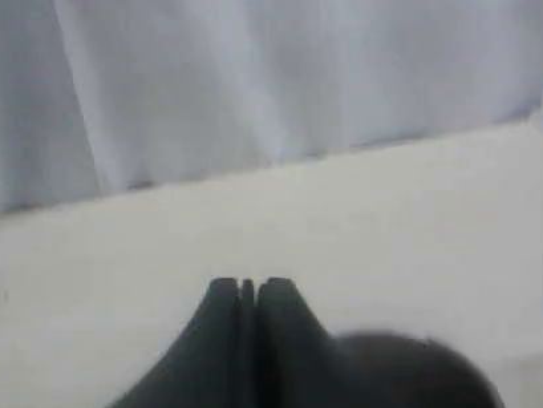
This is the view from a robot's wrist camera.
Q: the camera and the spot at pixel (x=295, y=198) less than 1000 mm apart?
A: yes
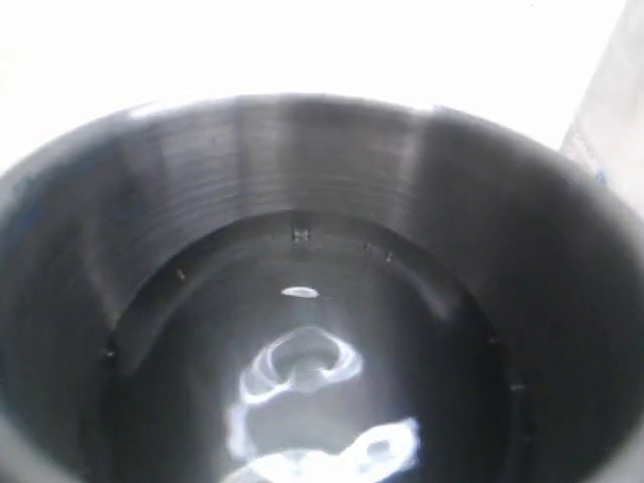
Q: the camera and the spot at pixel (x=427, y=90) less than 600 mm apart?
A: yes
